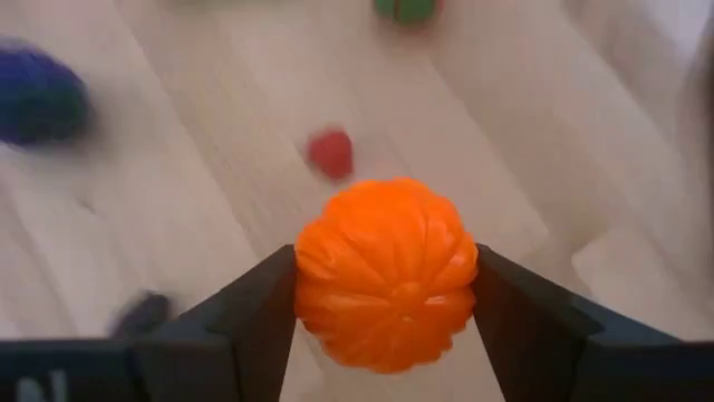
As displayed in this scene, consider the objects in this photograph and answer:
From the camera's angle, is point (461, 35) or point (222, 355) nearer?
point (222, 355)

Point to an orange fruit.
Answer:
[385, 274]

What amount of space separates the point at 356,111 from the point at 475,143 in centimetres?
7.0

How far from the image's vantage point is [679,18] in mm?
225

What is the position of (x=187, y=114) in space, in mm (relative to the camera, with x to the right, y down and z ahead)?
(-95, -48, 205)

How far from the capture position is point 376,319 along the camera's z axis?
0.090 metres

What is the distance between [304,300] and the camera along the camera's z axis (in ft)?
0.299

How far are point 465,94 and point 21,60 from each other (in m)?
0.222

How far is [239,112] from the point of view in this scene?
0.677ft

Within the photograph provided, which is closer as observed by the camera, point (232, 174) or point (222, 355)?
point (222, 355)

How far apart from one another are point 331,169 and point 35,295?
0.545ft

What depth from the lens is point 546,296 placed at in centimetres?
7.4

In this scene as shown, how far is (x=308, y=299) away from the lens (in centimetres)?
9.1

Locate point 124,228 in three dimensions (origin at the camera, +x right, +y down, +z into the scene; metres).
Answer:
(-0.123, 0.015, 0.193)

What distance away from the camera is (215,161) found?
0.201 meters

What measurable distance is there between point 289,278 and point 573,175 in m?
0.188

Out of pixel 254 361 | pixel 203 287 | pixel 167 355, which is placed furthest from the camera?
pixel 203 287

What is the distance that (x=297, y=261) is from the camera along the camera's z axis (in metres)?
0.088
